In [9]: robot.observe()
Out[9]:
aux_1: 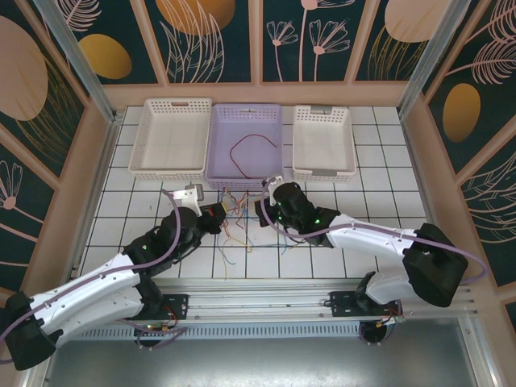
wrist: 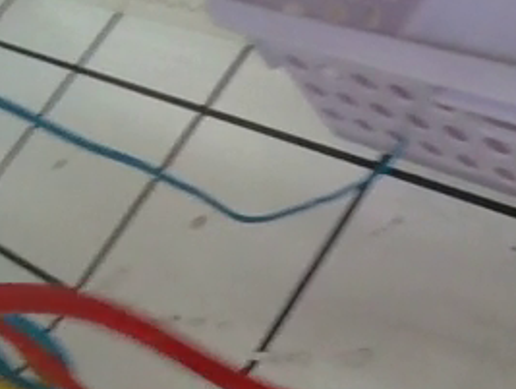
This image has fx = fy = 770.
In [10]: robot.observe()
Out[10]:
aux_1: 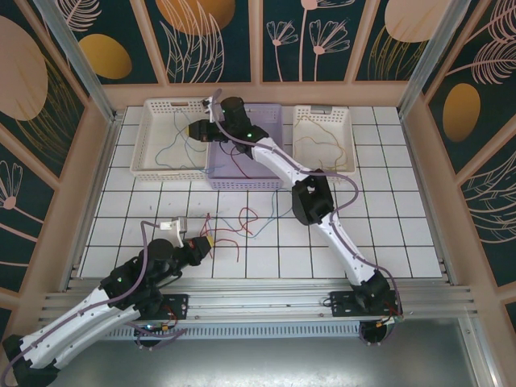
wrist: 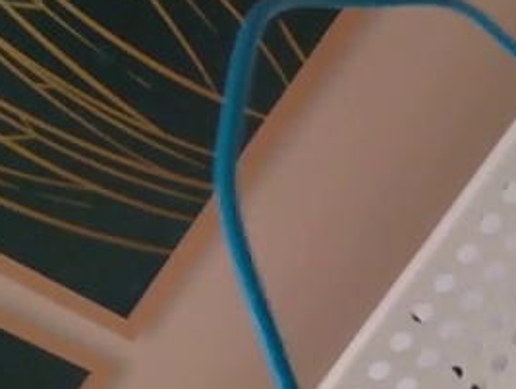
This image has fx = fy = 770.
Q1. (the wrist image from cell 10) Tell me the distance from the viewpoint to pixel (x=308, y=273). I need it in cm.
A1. 50.2 cm.

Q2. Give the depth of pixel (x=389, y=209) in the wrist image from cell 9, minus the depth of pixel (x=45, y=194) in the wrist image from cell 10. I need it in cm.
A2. -18.8 cm.

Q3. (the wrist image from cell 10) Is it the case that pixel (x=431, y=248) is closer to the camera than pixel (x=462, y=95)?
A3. Yes.

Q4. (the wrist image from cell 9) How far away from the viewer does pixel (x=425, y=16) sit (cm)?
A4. 32.0 cm.

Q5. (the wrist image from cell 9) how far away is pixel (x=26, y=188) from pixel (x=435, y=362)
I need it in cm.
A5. 23.4 cm.

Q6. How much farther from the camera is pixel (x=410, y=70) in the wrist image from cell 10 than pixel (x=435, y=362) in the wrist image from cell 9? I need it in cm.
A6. 24.4 cm.

